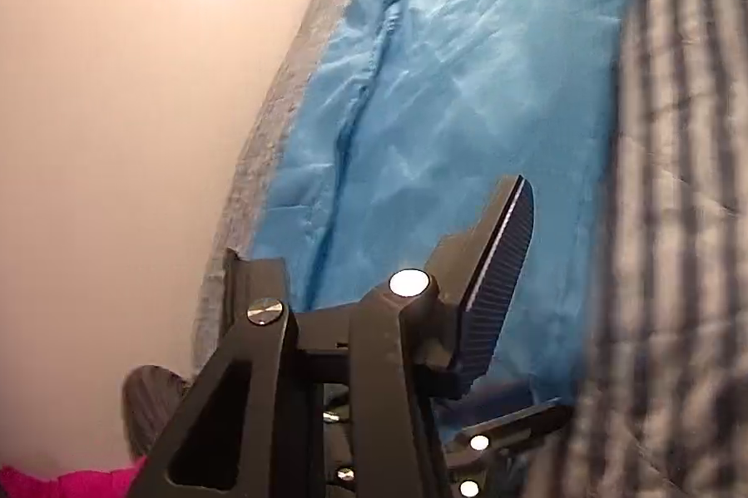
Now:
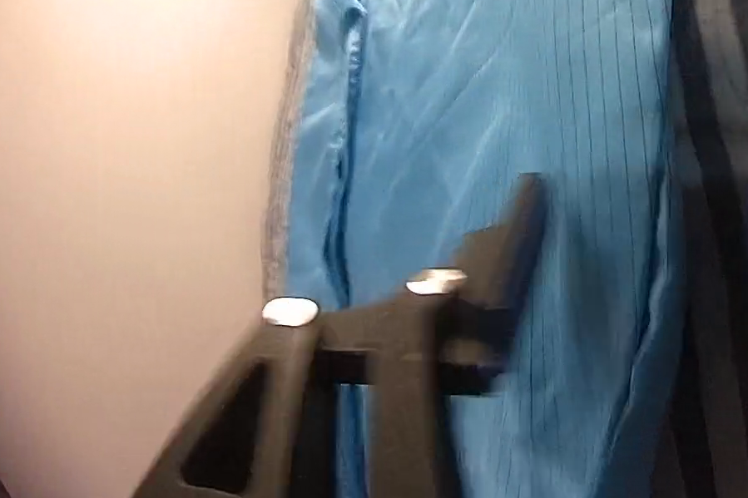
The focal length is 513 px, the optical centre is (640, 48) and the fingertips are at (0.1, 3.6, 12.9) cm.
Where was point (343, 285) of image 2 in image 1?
[344, 166]
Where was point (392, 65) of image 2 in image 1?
[426, 31]
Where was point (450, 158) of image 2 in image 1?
[463, 78]
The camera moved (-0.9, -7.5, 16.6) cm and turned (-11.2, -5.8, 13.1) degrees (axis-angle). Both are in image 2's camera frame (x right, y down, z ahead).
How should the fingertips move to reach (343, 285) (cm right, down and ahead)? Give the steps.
Match in image 1: (344, 166)
Lens distortion: too large to triangulate
Depth ≈ 26.8 cm
Right of the camera ≈ -19.6 cm
Down from the camera ≈ 15.6 cm
Offset = (right, down, depth) − fingertips = (-19.6, 15.6, 26.8) − (0.1, 3.6, 12.9) = (-19.7, 12.0, 13.9) cm
Between the fingers? no
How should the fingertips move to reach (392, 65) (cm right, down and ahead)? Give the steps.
Match in image 1: (426, 31)
Lens distortion: large, but it has little effect on this depth
With the camera's turn undone = (426, 31) rotated by (11.2, 5.8, -13.1) degrees = (472, -25)
Shift in y = -25 − 65 = -90 px
Pixels from centre = -25 − 48 = -73 px
Depth = (focal length × move down − pixels from centre × move ahead) ÷ shift = (513 × (-7.5) − (-73) × 16.6) ÷ (-90) = (-3847.5 − (-1211.8)) ÷ (-90) = -2635.7 ÷ (-90) = 29.3 cm
Right of the camera ≈ -15.5 cm
Down from the camera ≈ 1.0 cm
Offset = (right, down, depth) − fingertips = (-15.5, 1.0, 29.3) − (0.1, 3.6, 12.9) = (-15.6, -2.6, 16.4) cm
Between the fingers? no
